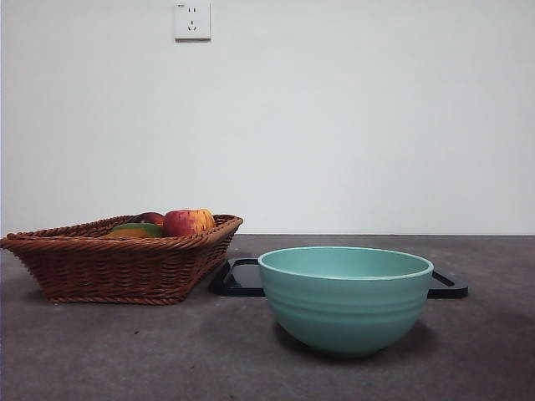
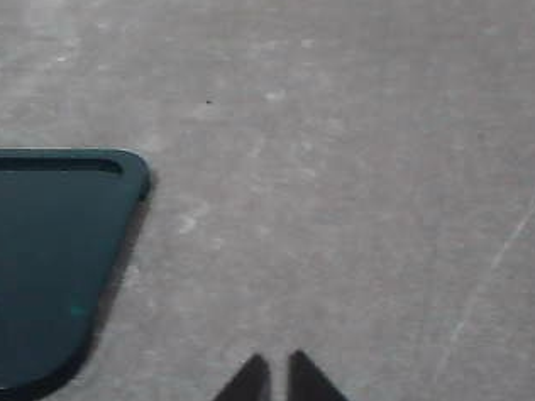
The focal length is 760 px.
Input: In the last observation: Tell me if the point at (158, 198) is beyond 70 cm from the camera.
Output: no
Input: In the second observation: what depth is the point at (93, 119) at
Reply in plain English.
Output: Estimated at 44.1 cm.
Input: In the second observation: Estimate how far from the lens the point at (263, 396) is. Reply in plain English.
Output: About 10.6 cm from the camera.
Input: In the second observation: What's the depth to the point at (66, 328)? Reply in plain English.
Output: Somewhere near 29.0 cm.
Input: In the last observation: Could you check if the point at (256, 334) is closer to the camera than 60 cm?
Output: yes
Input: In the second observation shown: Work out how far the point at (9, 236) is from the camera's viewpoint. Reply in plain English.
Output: Close to 34.4 cm.
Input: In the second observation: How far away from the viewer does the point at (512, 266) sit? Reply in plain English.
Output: About 32.4 cm.
